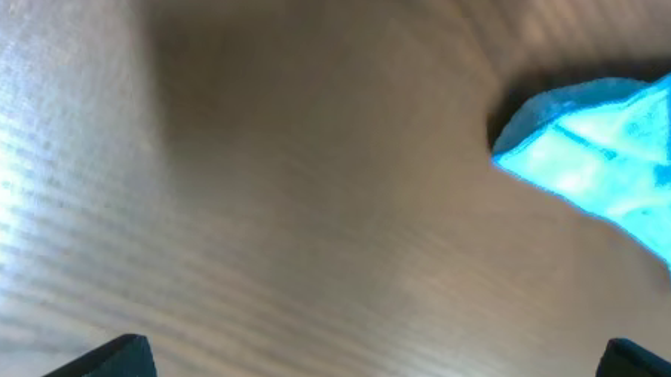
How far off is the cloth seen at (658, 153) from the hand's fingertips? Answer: 22.1 centimeters
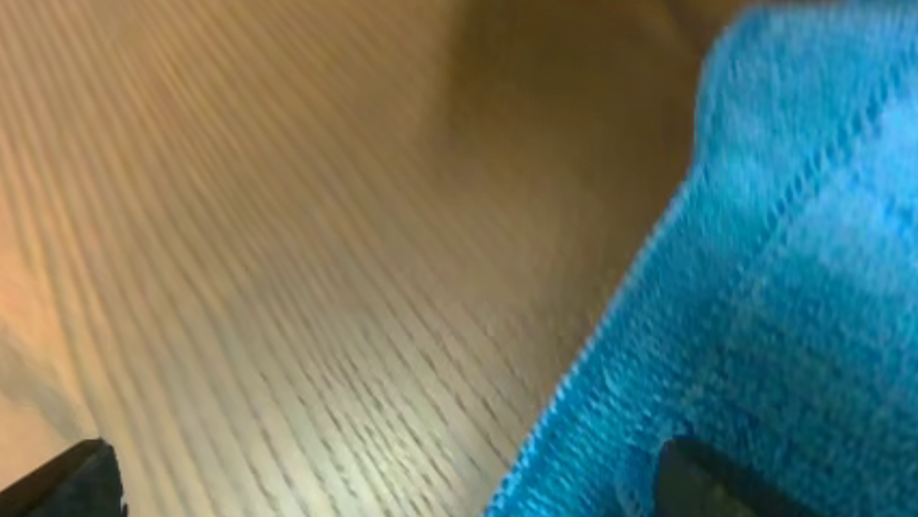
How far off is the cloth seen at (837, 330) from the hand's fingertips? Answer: 8.2 centimeters
